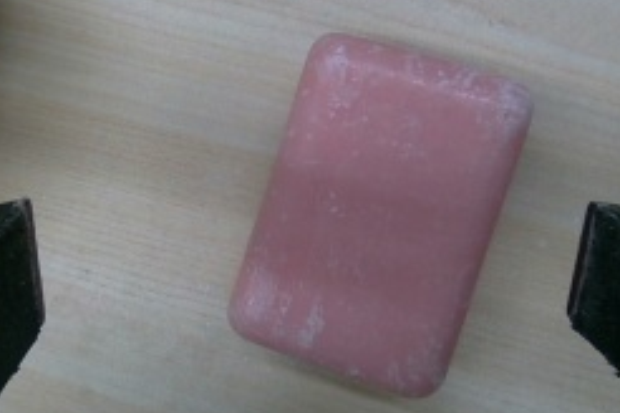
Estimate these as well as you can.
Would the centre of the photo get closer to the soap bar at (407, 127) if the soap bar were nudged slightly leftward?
Yes
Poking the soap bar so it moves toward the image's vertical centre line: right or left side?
Right
